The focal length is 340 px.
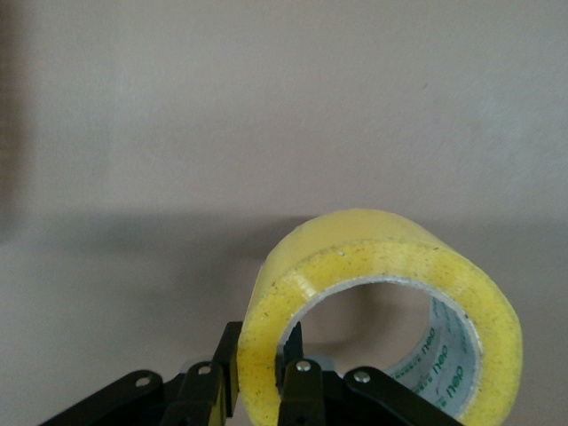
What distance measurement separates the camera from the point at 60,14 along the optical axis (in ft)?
0.846

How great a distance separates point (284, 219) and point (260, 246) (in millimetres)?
26

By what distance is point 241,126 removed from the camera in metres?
0.244

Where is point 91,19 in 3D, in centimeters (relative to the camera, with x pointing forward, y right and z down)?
(25.4, -14.5, -14.6)

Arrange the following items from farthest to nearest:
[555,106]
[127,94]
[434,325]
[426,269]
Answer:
[127,94] → [555,106] → [434,325] → [426,269]

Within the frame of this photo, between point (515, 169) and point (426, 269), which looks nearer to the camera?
point (426, 269)

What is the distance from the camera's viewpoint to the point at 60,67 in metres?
0.261

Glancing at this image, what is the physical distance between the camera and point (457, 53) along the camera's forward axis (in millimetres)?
223

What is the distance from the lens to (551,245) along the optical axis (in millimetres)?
223

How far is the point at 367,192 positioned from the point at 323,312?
91 millimetres

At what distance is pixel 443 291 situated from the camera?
12.4 cm

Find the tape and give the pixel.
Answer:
(382,256)

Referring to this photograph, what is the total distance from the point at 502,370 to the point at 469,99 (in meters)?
0.169

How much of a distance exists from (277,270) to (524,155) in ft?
0.622

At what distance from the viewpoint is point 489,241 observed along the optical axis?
0.229 m

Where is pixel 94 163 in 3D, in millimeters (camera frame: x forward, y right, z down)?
(264, -148, -39)

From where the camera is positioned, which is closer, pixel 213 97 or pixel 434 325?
pixel 434 325

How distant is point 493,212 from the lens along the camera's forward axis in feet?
0.745
